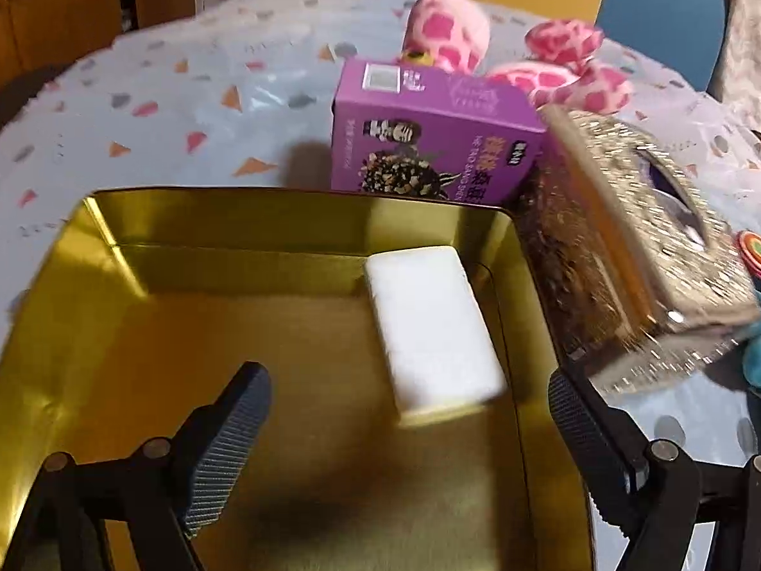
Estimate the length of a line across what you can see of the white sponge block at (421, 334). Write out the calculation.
Actual size ≈ 5.7 cm
Opposite edges: (382, 344), (483, 319)
Apparent size = √((483 - 382)² + (344 - 319)²) = 104 px
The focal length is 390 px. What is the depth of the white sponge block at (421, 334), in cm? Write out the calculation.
Distance = focal length × actual size / apparent size = 390 × 5.7 / 104 = 21.4 cm
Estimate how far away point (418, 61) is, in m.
0.270
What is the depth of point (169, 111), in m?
0.332
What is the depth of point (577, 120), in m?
0.218
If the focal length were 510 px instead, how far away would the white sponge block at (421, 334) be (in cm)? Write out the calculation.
Distance = focal length × actual size / apparent size = 510 × 5.7 / 104 = 28.0 cm
